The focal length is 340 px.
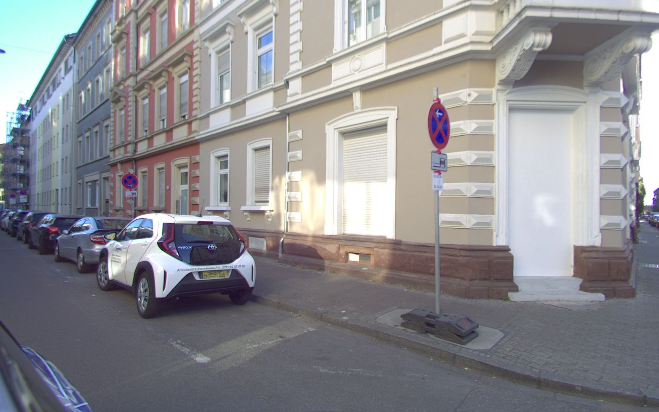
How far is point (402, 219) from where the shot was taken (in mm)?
6870

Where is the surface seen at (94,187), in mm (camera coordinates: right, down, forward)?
(-16496, -1226, 24564)

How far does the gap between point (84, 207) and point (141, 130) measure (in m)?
12.5

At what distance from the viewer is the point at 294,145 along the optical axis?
922 cm

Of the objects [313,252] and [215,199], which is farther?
[215,199]

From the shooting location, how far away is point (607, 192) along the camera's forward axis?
5.97m

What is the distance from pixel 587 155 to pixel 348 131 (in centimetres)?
471

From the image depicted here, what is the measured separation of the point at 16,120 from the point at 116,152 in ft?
145

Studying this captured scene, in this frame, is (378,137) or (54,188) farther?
(54,188)

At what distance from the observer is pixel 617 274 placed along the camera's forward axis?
5.82 metres

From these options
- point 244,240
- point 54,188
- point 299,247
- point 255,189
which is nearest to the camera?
point 244,240

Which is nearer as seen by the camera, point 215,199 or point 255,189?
point 255,189

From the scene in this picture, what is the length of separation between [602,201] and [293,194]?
6.46 meters

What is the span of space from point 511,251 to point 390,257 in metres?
2.18

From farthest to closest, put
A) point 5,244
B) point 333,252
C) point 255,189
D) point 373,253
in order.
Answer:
point 5,244 > point 255,189 > point 333,252 > point 373,253

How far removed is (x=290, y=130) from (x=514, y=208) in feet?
18.9

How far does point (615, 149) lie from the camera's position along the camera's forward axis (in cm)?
604

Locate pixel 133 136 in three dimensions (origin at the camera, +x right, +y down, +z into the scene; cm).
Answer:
(-1031, -358, 1851)

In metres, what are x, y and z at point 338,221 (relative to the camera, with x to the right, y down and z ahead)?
(0.33, 0.40, 8.21)

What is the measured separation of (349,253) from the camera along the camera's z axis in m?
7.92

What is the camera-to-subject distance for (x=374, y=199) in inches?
302

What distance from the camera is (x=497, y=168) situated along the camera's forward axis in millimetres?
5957

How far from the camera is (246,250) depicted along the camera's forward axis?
5.82 meters
